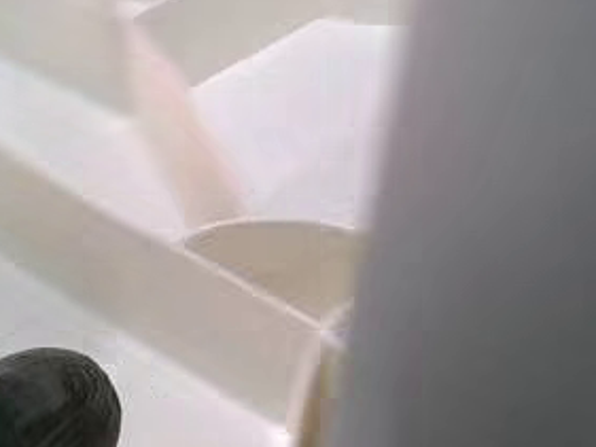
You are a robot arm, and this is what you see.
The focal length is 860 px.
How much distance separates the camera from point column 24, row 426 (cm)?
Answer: It's about 7.2 cm away.
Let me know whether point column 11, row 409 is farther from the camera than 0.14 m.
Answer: no
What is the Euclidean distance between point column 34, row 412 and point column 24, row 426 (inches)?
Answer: roughly 0.1 in
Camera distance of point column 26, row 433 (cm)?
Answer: Maybe 7.1 cm.
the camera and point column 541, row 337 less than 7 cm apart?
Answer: yes
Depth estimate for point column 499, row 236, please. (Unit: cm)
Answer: It's roughly 5.3 cm from the lens.
